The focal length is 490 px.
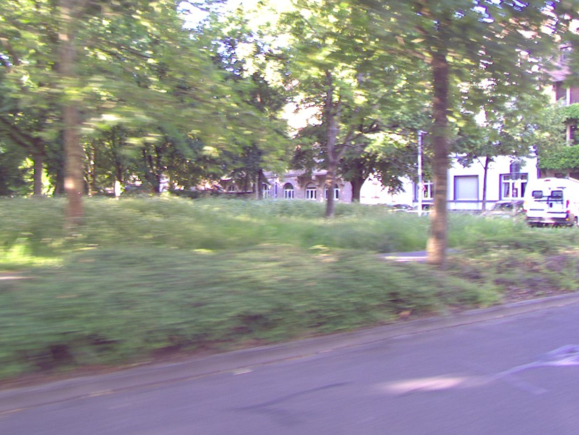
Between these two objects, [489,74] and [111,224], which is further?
[111,224]

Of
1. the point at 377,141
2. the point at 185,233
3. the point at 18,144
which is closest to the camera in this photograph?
the point at 185,233

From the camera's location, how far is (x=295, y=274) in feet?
19.5

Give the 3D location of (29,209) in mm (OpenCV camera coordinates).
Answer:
(-5969, -172, 10731)

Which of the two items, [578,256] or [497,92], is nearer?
[497,92]

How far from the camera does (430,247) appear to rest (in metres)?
9.18

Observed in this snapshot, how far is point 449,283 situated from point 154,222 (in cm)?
742

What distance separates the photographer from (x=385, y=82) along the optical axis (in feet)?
37.7

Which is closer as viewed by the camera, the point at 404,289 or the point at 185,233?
the point at 404,289

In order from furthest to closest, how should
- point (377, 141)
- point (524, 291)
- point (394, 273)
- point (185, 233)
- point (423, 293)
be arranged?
point (377, 141), point (185, 233), point (524, 291), point (423, 293), point (394, 273)

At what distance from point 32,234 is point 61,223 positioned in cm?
78

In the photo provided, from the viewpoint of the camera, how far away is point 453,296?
743cm

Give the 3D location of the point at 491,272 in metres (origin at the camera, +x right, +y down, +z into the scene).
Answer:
(3.44, 0.90, 9.12)

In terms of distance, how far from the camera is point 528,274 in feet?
30.0

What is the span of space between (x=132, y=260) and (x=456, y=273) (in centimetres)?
591

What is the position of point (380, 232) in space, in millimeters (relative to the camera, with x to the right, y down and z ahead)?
(2520, 390, 14470)

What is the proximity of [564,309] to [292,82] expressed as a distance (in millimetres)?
6222

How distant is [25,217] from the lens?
10.5 meters

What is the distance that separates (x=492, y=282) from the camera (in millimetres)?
8585

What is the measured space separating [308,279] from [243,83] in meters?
7.98

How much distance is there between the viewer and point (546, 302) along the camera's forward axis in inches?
329

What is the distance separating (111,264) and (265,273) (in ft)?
5.70

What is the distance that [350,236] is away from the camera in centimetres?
1375
